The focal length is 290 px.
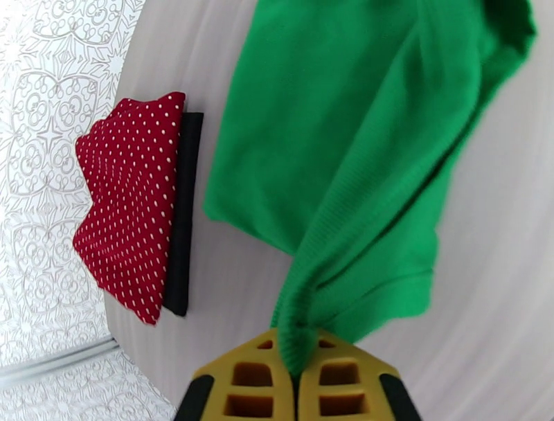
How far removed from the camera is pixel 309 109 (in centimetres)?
19.9

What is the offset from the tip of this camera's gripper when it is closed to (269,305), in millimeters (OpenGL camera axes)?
(-18, -39, -154)

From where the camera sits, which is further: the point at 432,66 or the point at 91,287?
the point at 91,287

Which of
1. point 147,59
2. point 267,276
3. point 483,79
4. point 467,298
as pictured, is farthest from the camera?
point 147,59

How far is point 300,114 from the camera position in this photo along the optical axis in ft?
0.66

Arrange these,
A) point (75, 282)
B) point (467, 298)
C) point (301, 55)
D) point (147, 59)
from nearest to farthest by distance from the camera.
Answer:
point (467, 298) → point (301, 55) → point (147, 59) → point (75, 282)

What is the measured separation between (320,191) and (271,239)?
53 mm

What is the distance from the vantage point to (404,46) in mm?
152

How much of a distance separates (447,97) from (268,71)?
0.437ft

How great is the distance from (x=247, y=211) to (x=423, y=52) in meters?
0.17

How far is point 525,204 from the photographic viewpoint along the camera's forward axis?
0.14m

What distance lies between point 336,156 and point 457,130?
83 mm

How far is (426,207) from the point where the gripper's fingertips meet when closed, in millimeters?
119

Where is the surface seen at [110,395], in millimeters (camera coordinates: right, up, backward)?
(-371, -399, -407)

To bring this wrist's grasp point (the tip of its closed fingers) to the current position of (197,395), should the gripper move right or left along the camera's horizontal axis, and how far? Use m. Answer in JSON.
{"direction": "left", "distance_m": 0.023}

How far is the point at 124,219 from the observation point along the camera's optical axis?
292 mm

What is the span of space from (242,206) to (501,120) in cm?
20.3

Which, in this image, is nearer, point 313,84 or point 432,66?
point 432,66

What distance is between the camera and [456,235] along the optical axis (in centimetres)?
16.6

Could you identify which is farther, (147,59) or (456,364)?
(147,59)

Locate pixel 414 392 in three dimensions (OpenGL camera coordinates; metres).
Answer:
(0.106, -0.157, -0.184)

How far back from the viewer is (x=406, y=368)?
18.7 centimetres

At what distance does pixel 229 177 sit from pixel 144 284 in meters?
0.17

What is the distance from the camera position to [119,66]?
1.234ft

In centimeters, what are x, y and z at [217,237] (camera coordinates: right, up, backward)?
(-6.5, -3.0, -26.6)

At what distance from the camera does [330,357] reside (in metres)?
0.07

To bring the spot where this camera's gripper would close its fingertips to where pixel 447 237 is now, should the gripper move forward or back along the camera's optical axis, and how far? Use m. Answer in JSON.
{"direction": "forward", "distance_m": 0.080}
